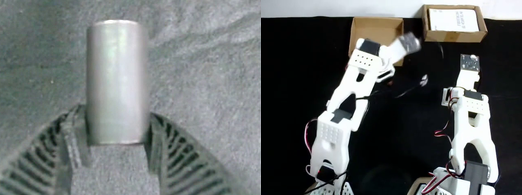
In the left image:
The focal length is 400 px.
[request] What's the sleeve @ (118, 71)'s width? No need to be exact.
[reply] 2 cm
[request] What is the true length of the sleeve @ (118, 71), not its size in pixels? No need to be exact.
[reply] 4 cm
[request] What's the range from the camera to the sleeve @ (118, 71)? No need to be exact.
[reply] 13 cm
